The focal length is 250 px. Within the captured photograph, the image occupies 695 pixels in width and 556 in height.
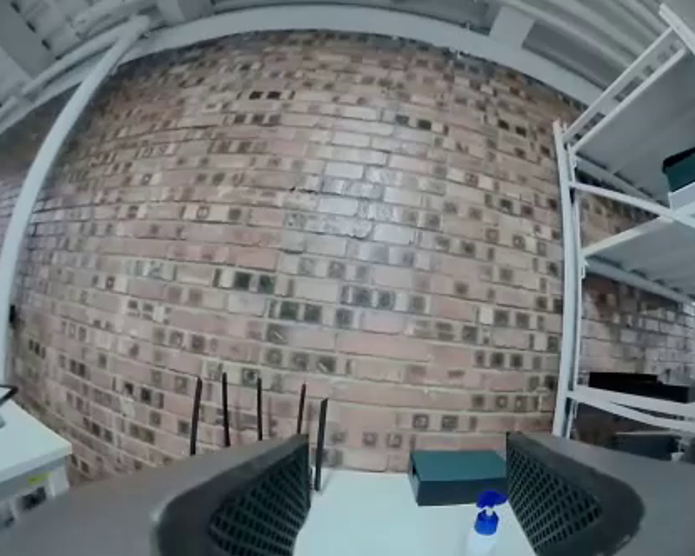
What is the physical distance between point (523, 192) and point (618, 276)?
44.1 centimetres

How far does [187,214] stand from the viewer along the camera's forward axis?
74.2cm

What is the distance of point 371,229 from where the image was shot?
2.227 ft

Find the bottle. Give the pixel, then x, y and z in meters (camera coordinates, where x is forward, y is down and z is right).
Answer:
(481,536), at (0.175, 0.307, 0.139)

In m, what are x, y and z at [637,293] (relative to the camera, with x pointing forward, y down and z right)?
(0.556, 0.013, 1.065)

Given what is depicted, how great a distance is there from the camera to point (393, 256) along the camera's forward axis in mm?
657

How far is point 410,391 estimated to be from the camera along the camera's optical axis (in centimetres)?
56.9

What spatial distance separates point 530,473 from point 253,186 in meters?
0.835

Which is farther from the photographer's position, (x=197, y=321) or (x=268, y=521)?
(x=197, y=321)

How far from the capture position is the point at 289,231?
0.697 meters

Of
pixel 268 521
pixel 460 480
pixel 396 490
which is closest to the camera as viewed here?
pixel 268 521

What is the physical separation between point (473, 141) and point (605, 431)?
3.636 feet

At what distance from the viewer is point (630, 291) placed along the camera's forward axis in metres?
0.560

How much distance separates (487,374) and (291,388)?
1.666 feet

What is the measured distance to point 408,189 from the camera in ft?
2.299

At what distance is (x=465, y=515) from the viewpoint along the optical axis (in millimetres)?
328

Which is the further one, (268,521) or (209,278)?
(209,278)

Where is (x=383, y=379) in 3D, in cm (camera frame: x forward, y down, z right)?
(58.3, 25.0, 8.1)
